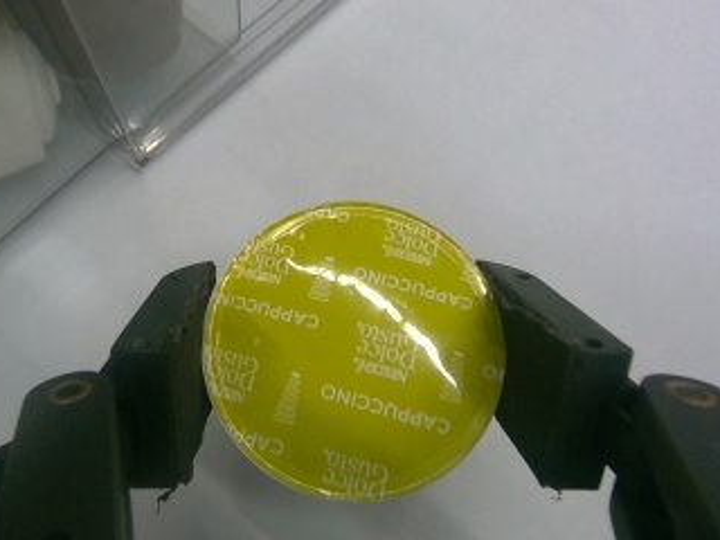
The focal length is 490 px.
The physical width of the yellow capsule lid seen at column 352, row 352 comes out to 4.6 cm.
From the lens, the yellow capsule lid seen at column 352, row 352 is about 7.2 cm away.
